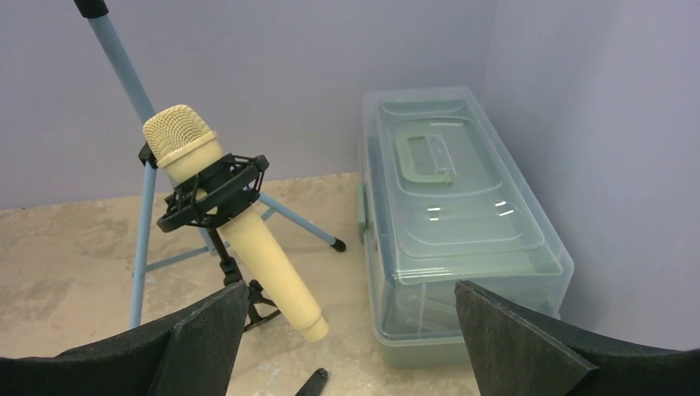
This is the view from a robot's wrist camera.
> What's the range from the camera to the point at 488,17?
60.4 cm.
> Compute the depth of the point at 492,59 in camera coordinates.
63.0 cm.
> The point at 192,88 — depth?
64.8 cm.
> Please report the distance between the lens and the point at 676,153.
29.5 cm.
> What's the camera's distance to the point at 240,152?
74.6 cm.
